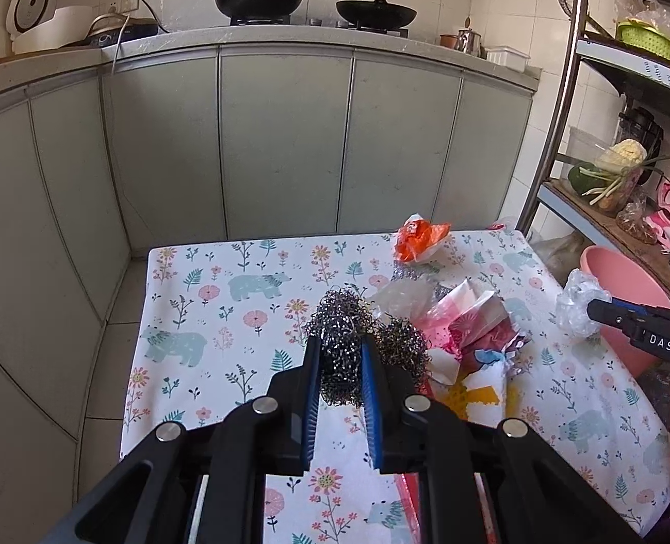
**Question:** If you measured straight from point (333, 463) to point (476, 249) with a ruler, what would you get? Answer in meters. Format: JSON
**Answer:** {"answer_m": 0.331}

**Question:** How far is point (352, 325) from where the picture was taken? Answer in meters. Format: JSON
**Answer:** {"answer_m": 0.130}

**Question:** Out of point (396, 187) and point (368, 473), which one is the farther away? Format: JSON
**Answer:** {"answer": "point (396, 187)"}

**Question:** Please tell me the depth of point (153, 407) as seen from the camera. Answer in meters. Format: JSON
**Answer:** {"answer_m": 0.200}

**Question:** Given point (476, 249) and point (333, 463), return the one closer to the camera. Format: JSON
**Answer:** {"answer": "point (333, 463)"}

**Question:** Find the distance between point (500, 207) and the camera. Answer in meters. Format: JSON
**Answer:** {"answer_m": 1.284}

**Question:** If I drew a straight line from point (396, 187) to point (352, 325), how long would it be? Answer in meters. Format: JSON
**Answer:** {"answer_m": 1.053}

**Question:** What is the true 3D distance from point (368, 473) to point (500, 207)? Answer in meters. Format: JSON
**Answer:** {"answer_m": 1.386}

